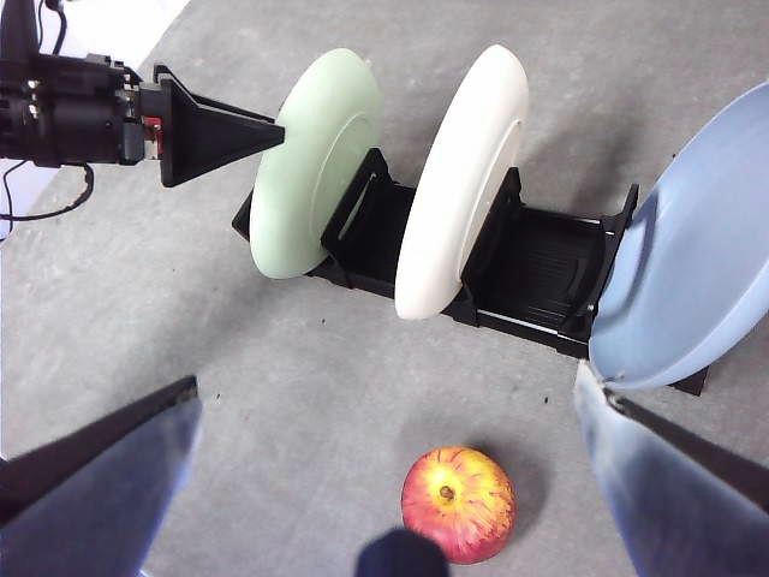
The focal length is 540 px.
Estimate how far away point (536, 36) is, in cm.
59.3
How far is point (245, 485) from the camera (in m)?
0.461
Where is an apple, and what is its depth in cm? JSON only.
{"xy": [458, 499], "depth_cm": 34.1}
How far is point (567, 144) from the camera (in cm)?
51.1
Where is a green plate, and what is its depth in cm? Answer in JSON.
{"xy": [329, 113], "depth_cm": 39.3}
